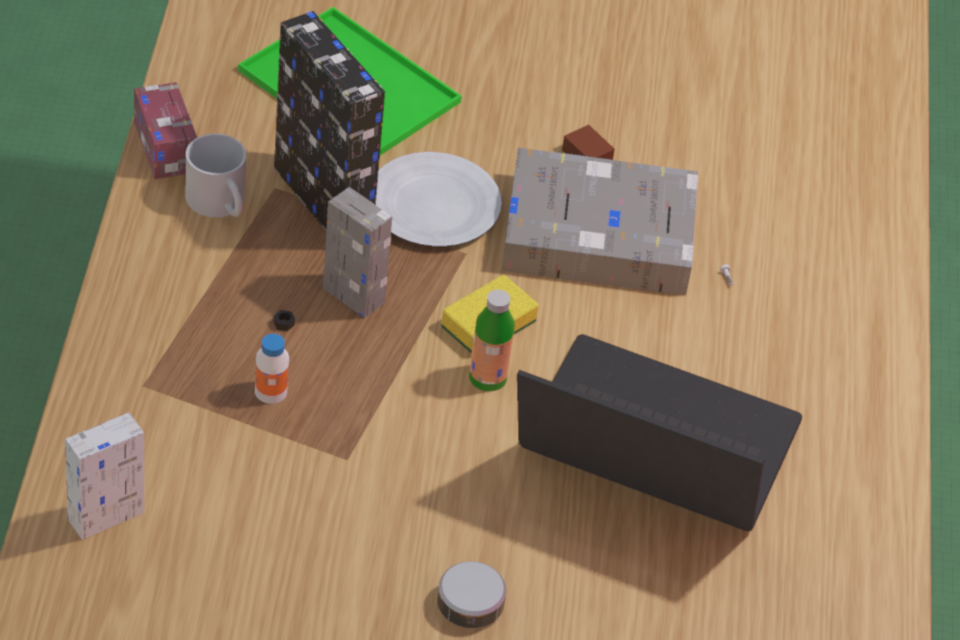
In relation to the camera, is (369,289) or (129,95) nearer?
(369,289)

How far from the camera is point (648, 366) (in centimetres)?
365.7

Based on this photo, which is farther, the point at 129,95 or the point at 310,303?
the point at 129,95

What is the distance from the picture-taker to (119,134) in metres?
5.20

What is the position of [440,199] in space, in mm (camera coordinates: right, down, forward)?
(-57, -174, 3857)

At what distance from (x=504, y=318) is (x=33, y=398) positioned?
1.45m

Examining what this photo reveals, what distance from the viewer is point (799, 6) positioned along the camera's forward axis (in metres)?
4.24

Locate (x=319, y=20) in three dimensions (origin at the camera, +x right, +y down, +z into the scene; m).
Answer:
(-0.221, -0.412, 3.682)

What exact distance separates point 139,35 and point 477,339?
6.738 feet

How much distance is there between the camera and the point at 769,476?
11.616 feet

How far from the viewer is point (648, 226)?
378.0 centimetres

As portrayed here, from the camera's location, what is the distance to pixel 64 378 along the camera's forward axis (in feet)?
11.70

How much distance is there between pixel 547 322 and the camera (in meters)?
3.71

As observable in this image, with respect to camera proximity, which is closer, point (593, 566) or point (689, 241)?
point (593, 566)

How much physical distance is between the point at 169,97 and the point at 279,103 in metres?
0.19

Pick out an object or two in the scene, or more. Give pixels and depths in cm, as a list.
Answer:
- box [325,117]: 366.1 cm
- bottle [272,370]: 351.9 cm

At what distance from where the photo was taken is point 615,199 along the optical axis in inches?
150.07

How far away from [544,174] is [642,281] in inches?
8.59
